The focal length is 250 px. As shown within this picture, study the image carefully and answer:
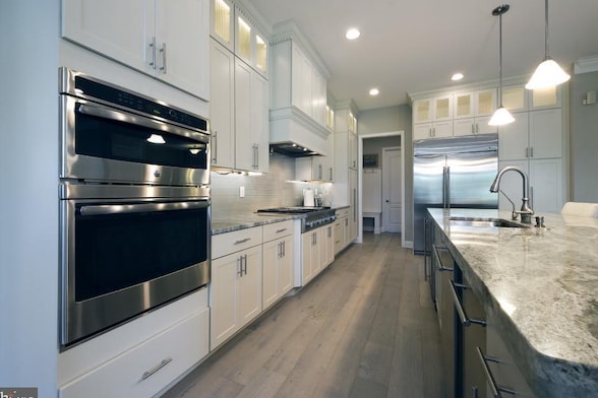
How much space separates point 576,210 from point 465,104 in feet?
8.65

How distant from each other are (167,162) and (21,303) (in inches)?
30.0

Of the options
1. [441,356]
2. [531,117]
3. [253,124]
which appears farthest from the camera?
[531,117]

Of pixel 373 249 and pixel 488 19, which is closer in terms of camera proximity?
pixel 488 19

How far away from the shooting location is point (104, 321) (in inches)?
41.0

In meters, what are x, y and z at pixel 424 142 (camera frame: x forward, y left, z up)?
(4.51, -2.21, 1.00)

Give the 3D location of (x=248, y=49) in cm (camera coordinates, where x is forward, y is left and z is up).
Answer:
(245, 50, 147)

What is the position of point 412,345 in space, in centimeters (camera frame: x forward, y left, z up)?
(189, -82, -107)

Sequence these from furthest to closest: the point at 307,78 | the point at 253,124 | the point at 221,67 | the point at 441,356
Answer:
the point at 307,78 > the point at 253,124 > the point at 221,67 > the point at 441,356

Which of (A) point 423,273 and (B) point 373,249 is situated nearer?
(A) point 423,273

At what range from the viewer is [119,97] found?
1083 mm

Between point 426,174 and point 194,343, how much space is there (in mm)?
4322

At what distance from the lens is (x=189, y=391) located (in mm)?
1424

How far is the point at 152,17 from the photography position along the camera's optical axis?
1231 mm

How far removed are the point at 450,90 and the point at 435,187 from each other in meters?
1.69

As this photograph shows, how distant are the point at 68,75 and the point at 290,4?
2.23m

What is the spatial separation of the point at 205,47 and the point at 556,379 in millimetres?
1922

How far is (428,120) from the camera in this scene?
4.56 m

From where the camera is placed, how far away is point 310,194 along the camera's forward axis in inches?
156

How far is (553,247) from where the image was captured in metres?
0.93

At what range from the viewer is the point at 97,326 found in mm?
1021

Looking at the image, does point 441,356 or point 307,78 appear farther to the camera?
point 307,78

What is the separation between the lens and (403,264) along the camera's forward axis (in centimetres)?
402
